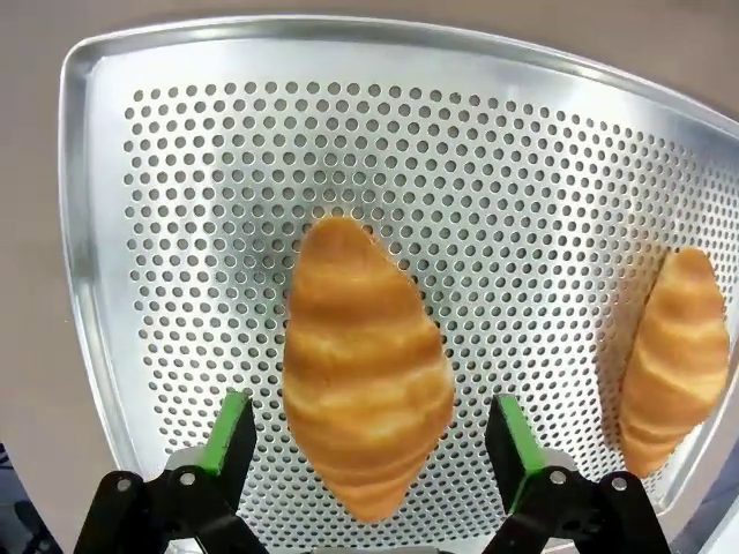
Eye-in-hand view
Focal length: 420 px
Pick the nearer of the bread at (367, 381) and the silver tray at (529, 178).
The bread.

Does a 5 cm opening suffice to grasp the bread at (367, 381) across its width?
No.

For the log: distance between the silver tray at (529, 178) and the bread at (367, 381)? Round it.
Approx. 0.11 m.

